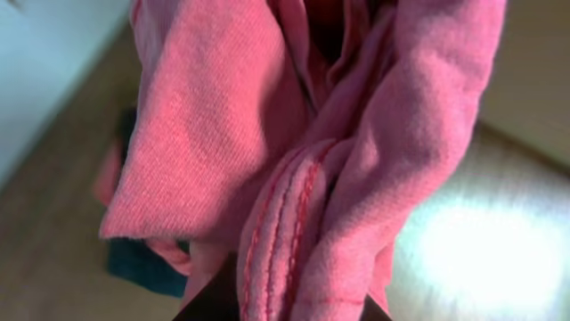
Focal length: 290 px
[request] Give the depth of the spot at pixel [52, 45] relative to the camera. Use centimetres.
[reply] 37.9cm
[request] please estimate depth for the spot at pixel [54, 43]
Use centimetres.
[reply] 38.0cm
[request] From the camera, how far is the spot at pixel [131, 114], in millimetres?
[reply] 433mm
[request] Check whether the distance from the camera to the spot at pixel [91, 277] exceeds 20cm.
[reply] yes
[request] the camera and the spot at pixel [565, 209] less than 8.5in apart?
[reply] no
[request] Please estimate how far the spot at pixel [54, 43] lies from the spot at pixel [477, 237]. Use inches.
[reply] 25.5in
